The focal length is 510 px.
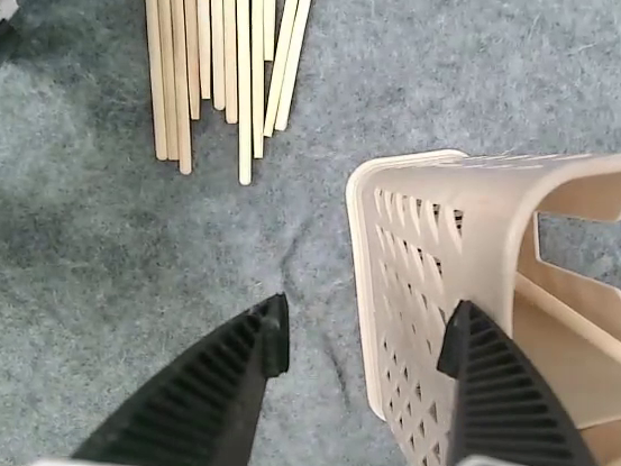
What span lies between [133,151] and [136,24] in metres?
0.060

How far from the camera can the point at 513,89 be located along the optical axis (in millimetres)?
269

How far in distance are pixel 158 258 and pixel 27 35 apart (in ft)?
0.395

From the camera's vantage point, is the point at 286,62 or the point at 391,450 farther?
the point at 391,450

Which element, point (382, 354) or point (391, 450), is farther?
point (391, 450)

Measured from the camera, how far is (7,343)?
25.5 centimetres

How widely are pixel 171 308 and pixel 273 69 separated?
13.1 cm

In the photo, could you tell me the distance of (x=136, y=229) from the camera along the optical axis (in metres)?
0.255

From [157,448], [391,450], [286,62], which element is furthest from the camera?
[391,450]

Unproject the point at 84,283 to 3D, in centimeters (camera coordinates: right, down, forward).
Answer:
(-11.2, 2.5, 25.5)

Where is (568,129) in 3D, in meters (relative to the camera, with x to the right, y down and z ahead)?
(0.140, -0.056, 0.277)

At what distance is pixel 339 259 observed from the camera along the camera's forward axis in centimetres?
27.1

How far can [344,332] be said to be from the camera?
0.908ft

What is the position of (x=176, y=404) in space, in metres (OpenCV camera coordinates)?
(-0.024, 0.031, 0.092)

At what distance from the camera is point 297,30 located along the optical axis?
244 mm

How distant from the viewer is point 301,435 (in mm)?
281

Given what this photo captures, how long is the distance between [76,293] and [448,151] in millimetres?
203

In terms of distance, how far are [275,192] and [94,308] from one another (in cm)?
10.8

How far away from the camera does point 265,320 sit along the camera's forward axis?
11.8 centimetres

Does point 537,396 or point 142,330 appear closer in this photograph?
point 537,396

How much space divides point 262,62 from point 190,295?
0.401 ft

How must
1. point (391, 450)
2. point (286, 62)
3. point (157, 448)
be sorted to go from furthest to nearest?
point (391, 450)
point (286, 62)
point (157, 448)

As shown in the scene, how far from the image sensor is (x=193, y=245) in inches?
10.20
